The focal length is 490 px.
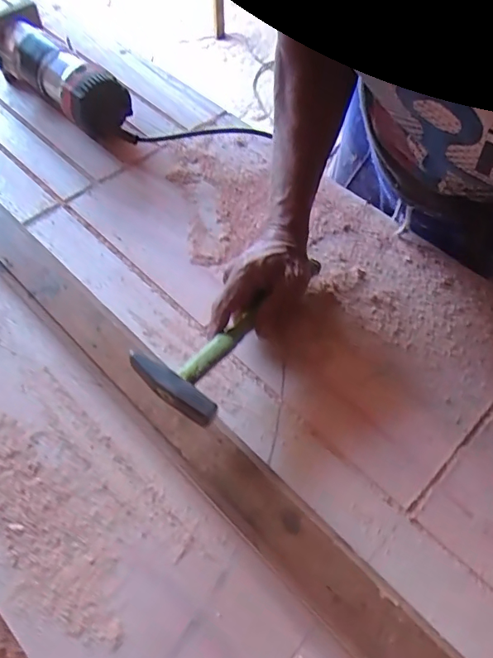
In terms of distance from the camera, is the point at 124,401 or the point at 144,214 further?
the point at 144,214

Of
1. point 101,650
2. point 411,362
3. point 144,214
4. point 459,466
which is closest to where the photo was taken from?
point 101,650

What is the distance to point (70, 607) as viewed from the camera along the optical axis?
0.369 metres

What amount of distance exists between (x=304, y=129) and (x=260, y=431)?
302 millimetres

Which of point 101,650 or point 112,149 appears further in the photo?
point 112,149

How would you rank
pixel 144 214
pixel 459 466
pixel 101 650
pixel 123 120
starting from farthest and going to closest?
pixel 123 120
pixel 144 214
pixel 459 466
pixel 101 650

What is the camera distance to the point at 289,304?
0.495 metres

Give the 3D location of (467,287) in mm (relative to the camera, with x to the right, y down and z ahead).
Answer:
(251, -47, 559)

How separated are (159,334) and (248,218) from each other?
0.649 feet

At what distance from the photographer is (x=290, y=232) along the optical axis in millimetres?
498

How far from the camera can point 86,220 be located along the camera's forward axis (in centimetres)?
59.7

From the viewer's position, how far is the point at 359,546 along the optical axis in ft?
1.317

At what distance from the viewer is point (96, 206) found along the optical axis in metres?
0.614

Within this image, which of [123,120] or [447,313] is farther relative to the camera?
[123,120]

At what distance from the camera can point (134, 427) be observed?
452 millimetres

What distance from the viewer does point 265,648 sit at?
1.178ft

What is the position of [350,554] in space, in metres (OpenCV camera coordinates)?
(0.082, 0.179, 0.384)

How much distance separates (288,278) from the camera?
47.1 cm

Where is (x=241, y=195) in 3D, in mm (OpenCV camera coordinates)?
(-7, -169, 632)

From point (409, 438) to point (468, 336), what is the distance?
0.458 feet

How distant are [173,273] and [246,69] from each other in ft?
6.362

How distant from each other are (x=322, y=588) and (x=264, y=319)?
239mm

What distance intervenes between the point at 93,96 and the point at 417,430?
0.560m
